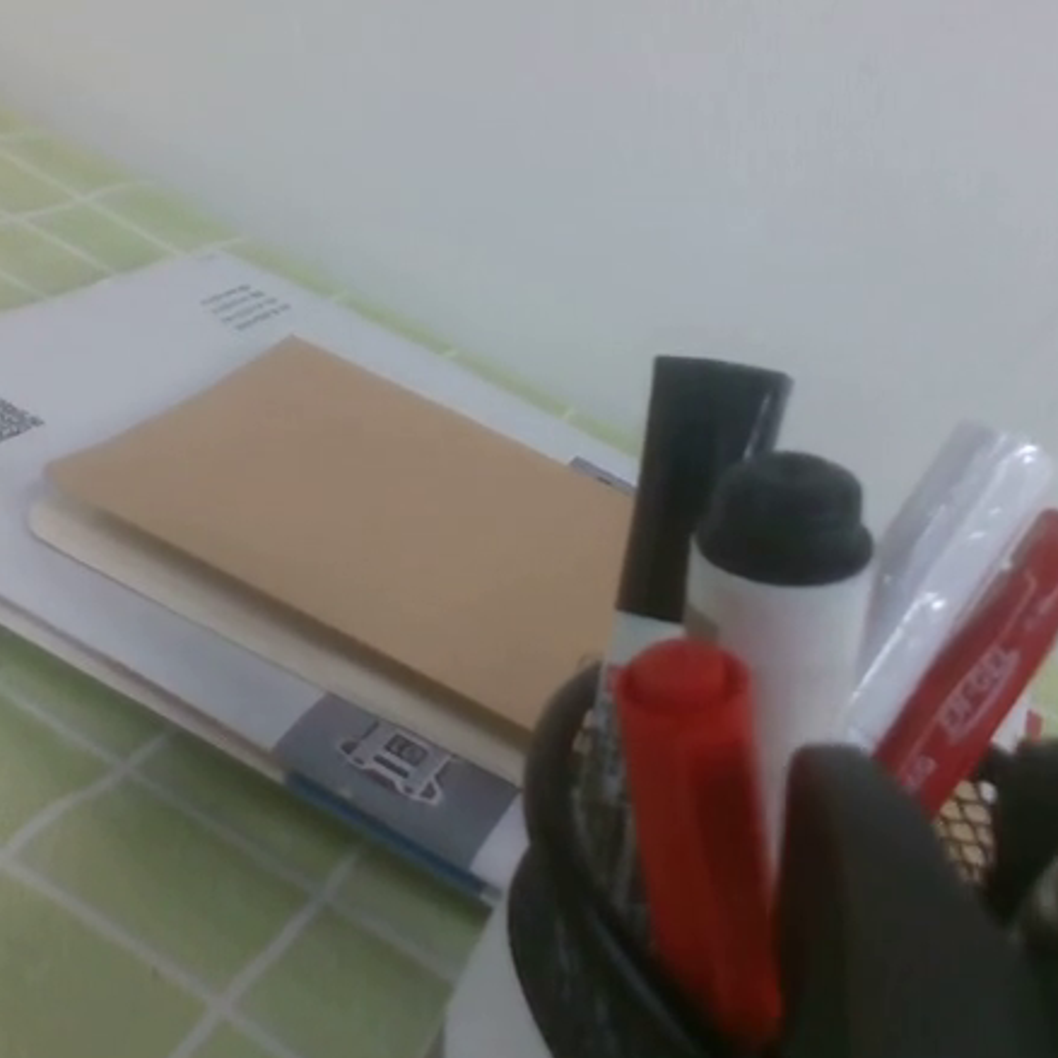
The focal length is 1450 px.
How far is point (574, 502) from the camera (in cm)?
38.7
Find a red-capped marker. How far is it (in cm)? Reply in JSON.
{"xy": [690, 823], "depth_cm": 13.0}
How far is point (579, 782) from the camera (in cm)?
16.7
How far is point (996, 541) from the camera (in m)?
0.191
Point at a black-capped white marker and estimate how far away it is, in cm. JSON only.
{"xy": [782, 582], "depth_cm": 13.3}
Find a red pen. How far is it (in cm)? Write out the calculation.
Position in the image: (991, 661)
Edges: (976, 607), (1048, 656)
Apparent size = √((1048 − 976)² + (656 − 607)²) = 87 px
Actual size ≈ 1.1 cm
Distance from the camera = focal length × actual size ÷ apparent size = 1450 × 1.1 ÷ 87 = 18.3 cm
